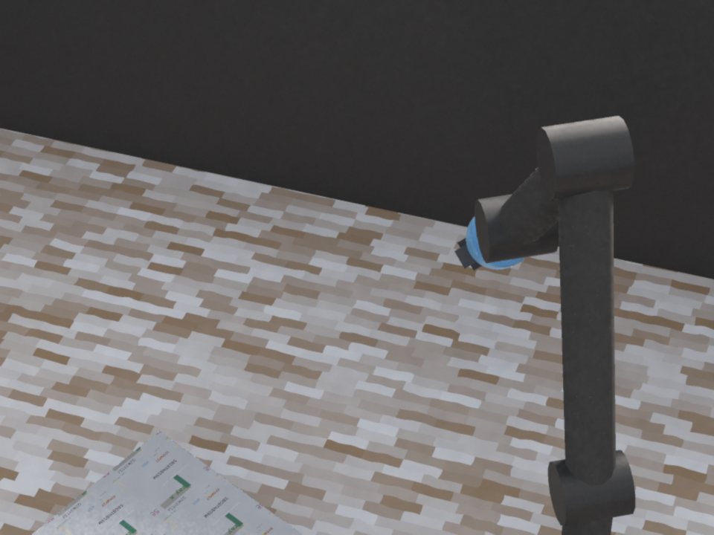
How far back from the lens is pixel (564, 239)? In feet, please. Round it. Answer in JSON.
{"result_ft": 4}
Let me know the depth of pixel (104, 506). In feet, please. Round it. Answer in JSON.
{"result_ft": 5}
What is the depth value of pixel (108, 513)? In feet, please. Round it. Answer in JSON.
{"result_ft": 5}
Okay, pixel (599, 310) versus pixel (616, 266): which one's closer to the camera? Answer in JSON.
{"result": "pixel (599, 310)"}
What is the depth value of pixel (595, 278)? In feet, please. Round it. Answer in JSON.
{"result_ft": 4}
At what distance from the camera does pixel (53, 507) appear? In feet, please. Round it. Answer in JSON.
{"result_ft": 5}
